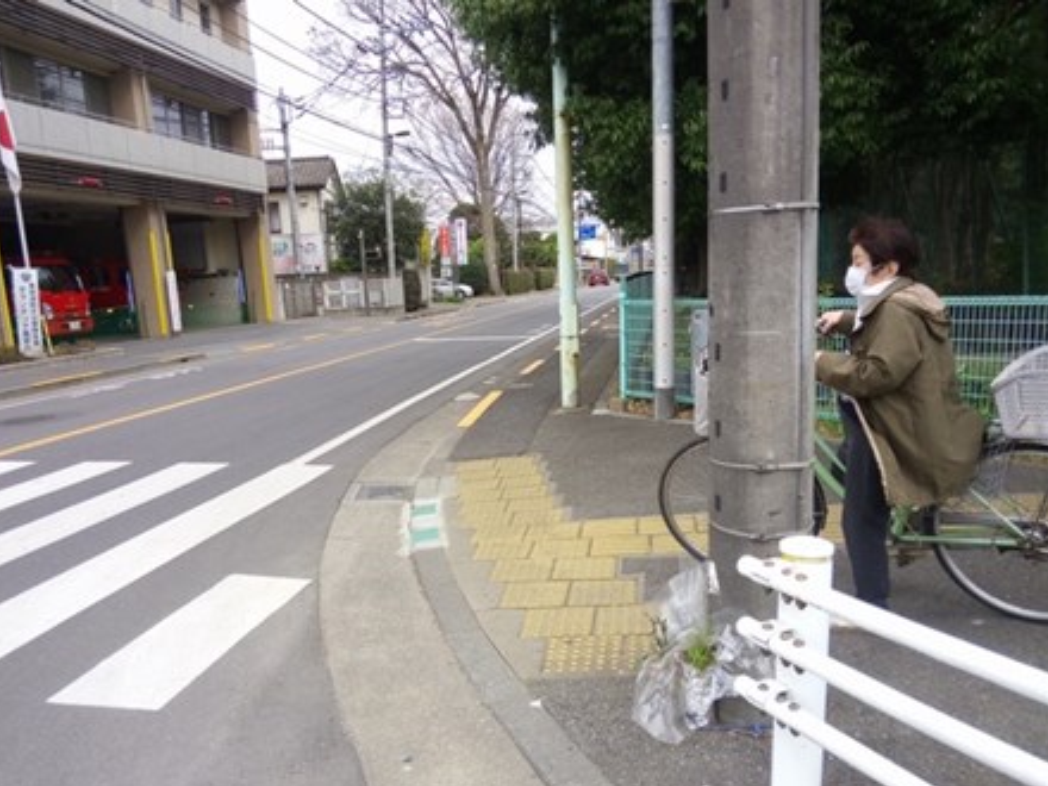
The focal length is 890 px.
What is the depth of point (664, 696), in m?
3.133
